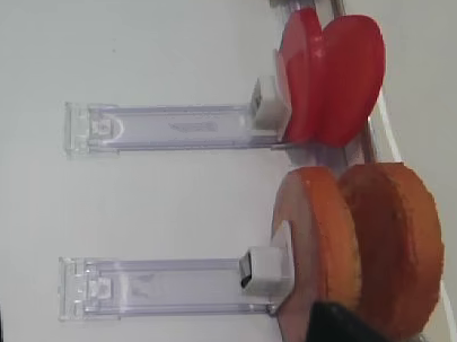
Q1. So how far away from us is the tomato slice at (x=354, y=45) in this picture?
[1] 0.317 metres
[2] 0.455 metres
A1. 1

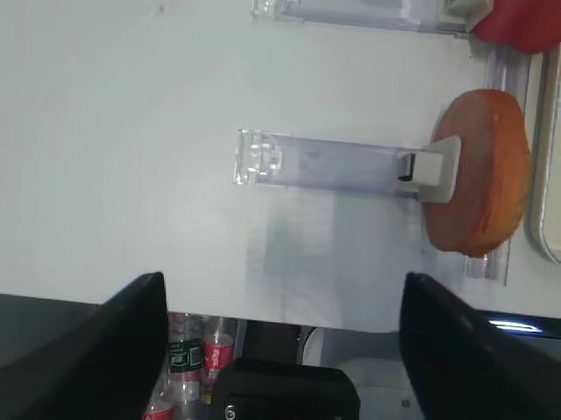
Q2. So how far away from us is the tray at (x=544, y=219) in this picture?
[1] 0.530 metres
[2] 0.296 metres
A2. 2

